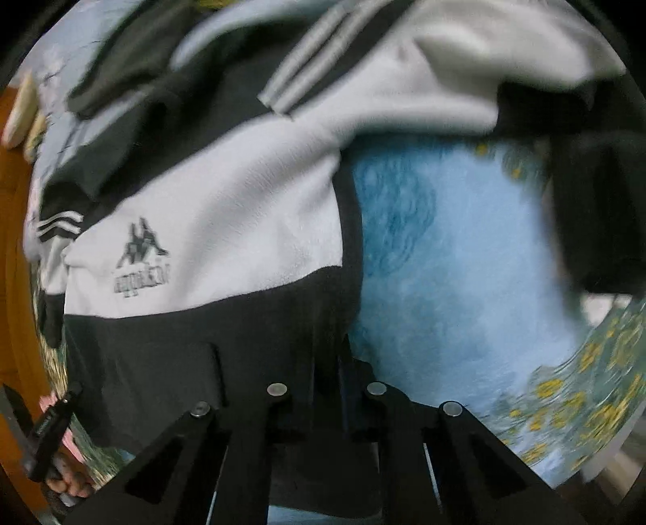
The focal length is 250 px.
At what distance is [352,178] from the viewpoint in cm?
14.5

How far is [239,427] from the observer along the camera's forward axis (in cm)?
6.1

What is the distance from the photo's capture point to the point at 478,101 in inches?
4.15

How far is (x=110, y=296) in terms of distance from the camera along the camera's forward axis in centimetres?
19.9

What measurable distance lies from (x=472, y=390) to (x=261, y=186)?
0.190 meters

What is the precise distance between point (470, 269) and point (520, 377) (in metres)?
0.086

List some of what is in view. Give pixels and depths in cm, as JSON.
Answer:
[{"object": "sweatshirt", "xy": [226, 225], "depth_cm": 15.7}]

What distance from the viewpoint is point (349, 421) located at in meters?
0.071

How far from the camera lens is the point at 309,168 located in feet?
0.469

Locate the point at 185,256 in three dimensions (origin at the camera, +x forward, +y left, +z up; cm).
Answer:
(16.6, 10.2, 1.5)

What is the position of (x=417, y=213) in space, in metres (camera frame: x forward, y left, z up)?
(0.138, -0.057, 0.038)

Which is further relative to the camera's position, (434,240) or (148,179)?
(148,179)

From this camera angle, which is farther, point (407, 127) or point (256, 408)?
point (407, 127)

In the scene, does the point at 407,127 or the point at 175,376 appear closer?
the point at 407,127

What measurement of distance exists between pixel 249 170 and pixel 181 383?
0.561 feet

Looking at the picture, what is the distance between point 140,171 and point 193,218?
0.126 m

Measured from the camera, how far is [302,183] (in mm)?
145

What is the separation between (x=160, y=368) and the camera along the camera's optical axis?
17.5 cm
